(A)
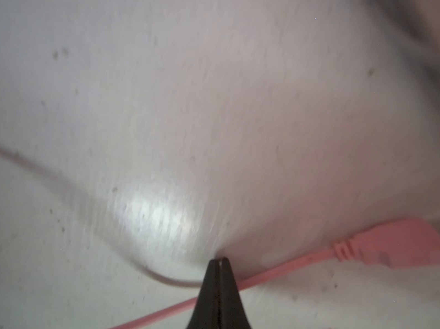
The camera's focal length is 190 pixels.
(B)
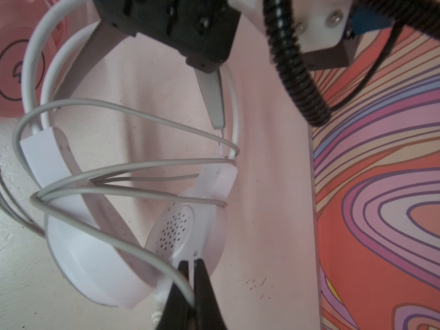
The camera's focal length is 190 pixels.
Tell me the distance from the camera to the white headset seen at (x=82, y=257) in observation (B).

Approximately 9.1 cm.

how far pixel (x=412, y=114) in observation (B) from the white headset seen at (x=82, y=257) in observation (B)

Looks like 46.2 cm.

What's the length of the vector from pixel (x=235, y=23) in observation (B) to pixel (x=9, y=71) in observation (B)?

18.0 cm

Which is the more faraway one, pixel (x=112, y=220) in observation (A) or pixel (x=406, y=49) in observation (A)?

That would be pixel (x=112, y=220) in observation (A).

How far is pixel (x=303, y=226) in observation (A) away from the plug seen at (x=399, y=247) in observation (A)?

It comes to 3.9 cm.

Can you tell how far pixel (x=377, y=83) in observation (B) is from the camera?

36.3 cm.

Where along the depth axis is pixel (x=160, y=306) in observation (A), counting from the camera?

The camera is 11.0 cm from pixel (x=160, y=306) in observation (A).

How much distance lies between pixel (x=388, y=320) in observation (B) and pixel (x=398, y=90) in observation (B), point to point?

I get 39.4 cm.

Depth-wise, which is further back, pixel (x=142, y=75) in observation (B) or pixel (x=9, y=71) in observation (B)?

Pixel (x=142, y=75) in observation (B) is the farther one.

